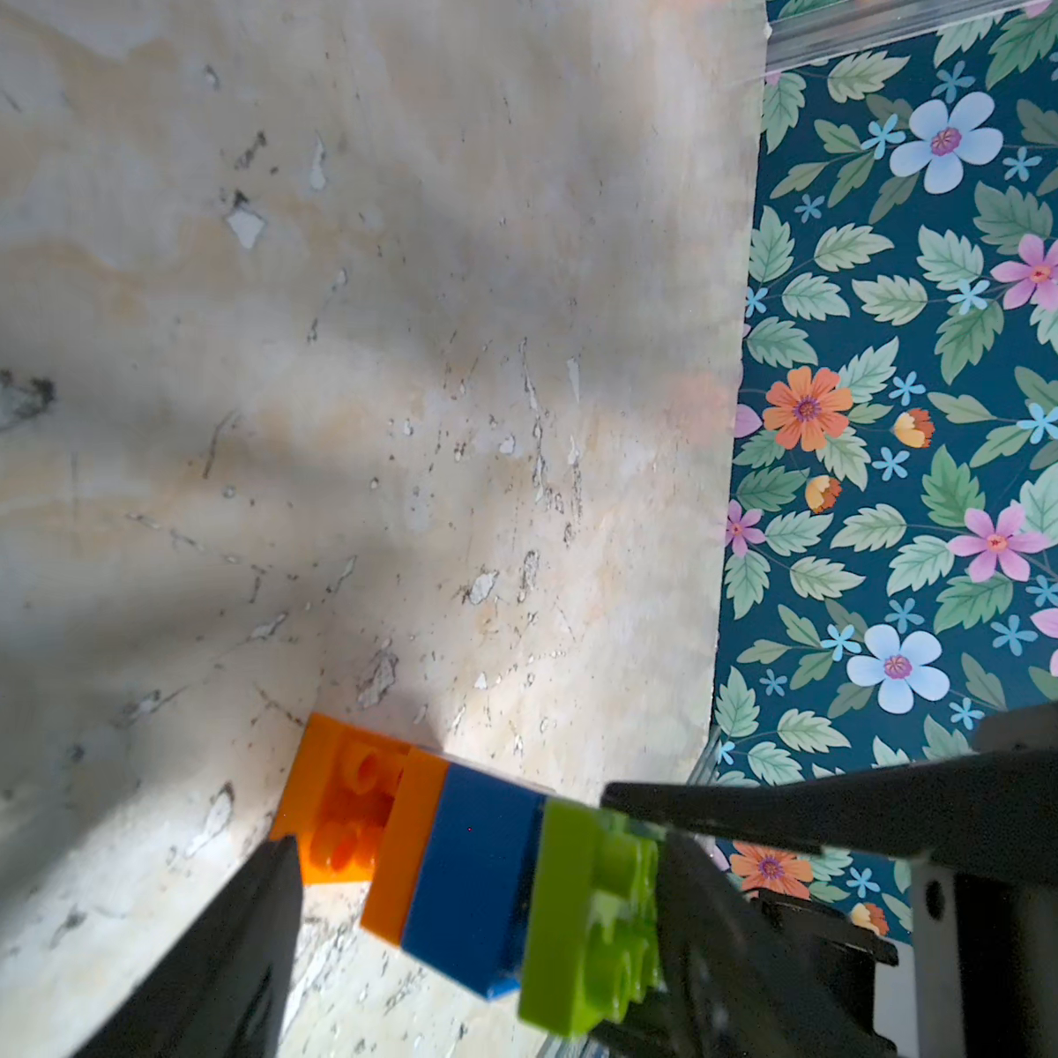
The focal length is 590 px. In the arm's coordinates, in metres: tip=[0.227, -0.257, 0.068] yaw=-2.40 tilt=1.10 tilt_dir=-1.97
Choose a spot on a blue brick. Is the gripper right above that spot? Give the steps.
Blue brick: at (466, 880)
Going straight down, the gripper lands at: (251, 780)
Error right in the image ≈ 0.005 m
Error up in the image ≈ -0.007 m
Image right, in the arm's axes = (cos(yaw), sin(yaw)) = (cos(-2.40), sin(-2.40)) = (-0.737, -0.675)
Image up, in the arm's axes = (-sin(yaw), cos(yaw)) = (0.675, -0.737)
Move = error right × image right + error up × image up = 0.005 × (-0.737, -0.675) + (-0.007) × (0.675, -0.737) = (-0.008, 0.002) m
New position = tip + move = (0.227, -0.257) + (-0.008, 0.002) = (0.219, -0.255) m
Distance to move = √((-0.008)² + 0.002²) = 0.008 m
Lined up (within 0.02 m)? 0.008 < 0.02, so yes
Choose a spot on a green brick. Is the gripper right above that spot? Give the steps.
Green brick: at (585, 924)
Going straight down, the gripper lands at: (251, 780)
Error right in the image ≈ 0.006 m
Error up in the image ≈ -0.008 m
Image right, in the arm's axes = (cos(yaw), sin(yaw)) = (cos(-2.40), sin(-2.40)) = (-0.737, -0.675)
Image up, in the arm's axes = (-sin(yaw), cos(yaw)) = (0.675, -0.737)
Move = error right × image right + error up × image up = 0.006 × (-0.737, -0.675) + (-0.008) × (0.675, -0.737) = (-0.010, 0.002) m
New position = tip + move = (0.227, -0.257) + (-0.010, 0.002) = (0.217, -0.255) m
Distance to move = √((-0.010)² + 0.002²) = 0.010 m
Lined up (within 0.02 m)? 0.010 < 0.02, so yes
